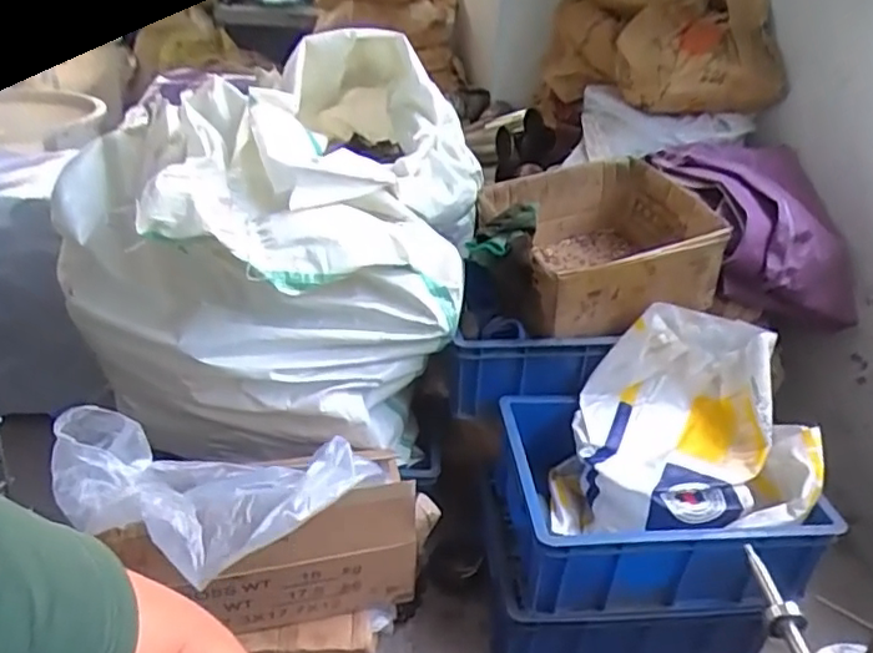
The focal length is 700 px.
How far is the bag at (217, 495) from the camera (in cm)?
77.2
